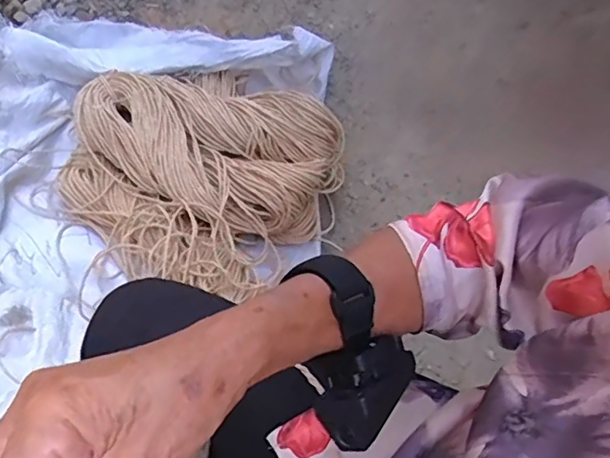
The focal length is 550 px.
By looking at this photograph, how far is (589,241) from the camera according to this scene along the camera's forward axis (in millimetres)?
278

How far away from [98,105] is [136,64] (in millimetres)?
207

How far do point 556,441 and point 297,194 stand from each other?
0.716m

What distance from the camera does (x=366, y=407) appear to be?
28.1 centimetres

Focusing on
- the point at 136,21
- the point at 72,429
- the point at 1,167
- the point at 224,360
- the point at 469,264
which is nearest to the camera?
the point at 72,429

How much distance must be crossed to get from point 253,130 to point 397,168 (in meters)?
0.340

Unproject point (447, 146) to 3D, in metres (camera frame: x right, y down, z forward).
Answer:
(0.349, -0.202, 1.352)

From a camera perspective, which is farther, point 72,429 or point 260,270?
point 260,270

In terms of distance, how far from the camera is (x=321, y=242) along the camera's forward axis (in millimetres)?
1036

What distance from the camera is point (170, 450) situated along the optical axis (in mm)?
230

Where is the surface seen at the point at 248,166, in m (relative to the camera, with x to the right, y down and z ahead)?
(-0.098, -0.108, 0.961)

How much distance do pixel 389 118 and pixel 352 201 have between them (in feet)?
0.933

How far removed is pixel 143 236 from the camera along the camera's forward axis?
1000mm

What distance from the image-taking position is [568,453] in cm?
24.0

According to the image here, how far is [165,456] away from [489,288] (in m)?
0.210

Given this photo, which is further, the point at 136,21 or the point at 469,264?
the point at 136,21

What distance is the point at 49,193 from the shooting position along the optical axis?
104.2 centimetres

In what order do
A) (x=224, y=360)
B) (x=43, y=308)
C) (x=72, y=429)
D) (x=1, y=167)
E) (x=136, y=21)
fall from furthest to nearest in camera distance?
(x=136, y=21)
(x=1, y=167)
(x=43, y=308)
(x=224, y=360)
(x=72, y=429)

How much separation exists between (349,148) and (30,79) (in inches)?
26.42

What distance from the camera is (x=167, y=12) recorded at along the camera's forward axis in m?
1.417

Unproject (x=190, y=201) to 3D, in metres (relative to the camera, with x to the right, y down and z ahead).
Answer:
(-0.198, -0.047, 0.958)

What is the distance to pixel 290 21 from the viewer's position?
4.661 feet

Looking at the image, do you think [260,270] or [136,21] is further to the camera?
[136,21]
